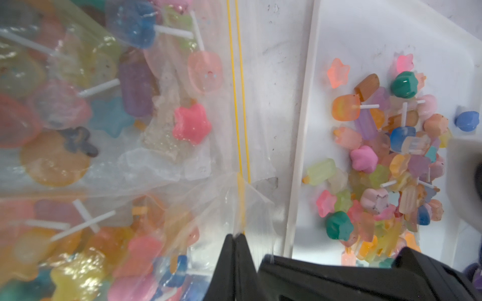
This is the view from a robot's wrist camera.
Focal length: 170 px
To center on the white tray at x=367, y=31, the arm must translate right.
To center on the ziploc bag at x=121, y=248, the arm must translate left.
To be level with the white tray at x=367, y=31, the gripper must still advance 4.5 inches.
